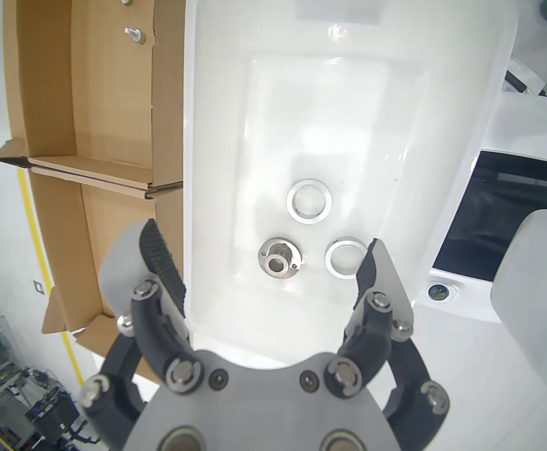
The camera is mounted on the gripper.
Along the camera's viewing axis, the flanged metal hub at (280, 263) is 26.4 centimetres out.
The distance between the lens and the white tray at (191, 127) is 25.4 centimetres.
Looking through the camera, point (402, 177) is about 22.1 centimetres away.
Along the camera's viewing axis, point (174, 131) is 22.9 centimetres out.
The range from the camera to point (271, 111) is 23.2 centimetres.
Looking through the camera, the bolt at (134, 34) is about 22.5 centimetres away.
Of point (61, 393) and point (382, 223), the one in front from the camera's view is point (382, 223).
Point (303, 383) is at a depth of 5.8 centimetres.
